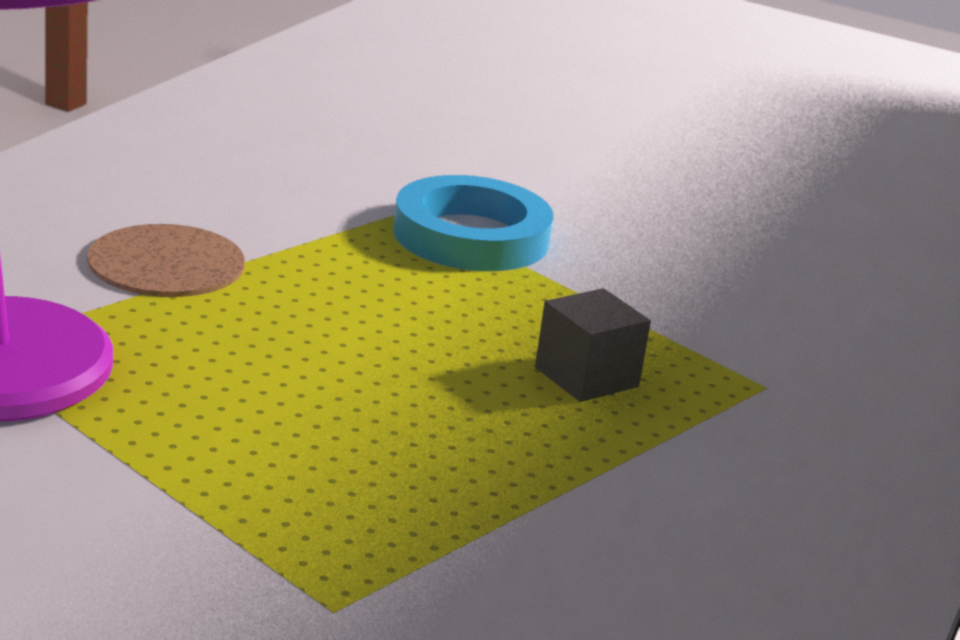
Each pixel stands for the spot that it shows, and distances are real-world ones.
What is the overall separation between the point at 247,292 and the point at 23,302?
0.152m

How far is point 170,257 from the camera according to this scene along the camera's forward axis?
1.157 m

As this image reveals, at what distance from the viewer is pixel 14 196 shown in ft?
4.018

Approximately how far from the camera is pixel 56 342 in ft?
3.312

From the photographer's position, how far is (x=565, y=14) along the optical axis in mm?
1767

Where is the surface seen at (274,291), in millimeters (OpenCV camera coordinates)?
(-136, -19, 1139)

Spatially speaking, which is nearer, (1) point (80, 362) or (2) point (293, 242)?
(1) point (80, 362)

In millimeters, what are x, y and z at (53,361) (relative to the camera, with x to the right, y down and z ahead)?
(-245, 24, 990)

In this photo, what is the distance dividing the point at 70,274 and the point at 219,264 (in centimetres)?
9.8

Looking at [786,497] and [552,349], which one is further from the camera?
[552,349]

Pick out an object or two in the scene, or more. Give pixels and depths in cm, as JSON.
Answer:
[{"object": "coaster", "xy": [166, 260], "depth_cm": 115.2}]

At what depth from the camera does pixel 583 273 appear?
4.004 feet

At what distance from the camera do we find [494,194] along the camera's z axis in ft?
4.186

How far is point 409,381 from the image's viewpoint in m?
1.054

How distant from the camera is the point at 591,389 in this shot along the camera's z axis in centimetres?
105.6

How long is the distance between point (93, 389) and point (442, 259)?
0.303 m

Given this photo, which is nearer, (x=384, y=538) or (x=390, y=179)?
(x=384, y=538)

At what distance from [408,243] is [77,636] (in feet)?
1.575
